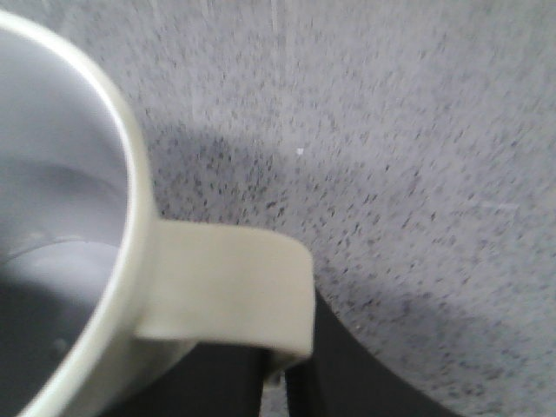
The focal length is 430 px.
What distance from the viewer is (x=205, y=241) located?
82 mm

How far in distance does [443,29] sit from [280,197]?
165mm

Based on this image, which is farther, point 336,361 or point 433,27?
point 433,27

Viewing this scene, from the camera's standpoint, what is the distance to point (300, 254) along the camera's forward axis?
0.087m

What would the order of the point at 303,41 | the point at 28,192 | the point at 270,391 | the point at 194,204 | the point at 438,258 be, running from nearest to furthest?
the point at 28,192
the point at 270,391
the point at 438,258
the point at 194,204
the point at 303,41

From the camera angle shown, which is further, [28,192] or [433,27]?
[433,27]

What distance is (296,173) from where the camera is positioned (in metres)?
0.224

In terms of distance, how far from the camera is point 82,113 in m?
0.105

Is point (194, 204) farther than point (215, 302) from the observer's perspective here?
Yes

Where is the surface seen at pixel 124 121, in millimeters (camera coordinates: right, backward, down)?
(-29, -84, -15)

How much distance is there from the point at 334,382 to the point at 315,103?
204mm

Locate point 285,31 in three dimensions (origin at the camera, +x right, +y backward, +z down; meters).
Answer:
(0.007, -0.286, -0.111)

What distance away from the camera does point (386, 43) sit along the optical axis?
27.5cm

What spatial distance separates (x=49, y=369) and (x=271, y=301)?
0.346ft

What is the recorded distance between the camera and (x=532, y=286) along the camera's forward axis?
187 mm

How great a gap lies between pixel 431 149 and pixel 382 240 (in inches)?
2.44

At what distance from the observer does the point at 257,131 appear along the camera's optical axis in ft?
0.790

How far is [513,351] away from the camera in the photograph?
17.3 centimetres

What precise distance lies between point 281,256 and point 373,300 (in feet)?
0.375

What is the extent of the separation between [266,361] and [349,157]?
6.10 inches

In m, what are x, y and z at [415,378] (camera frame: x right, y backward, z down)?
(0.055, -0.169, 0.071)

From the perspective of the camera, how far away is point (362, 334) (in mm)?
179

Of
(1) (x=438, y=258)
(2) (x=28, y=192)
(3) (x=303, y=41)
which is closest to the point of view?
(2) (x=28, y=192)
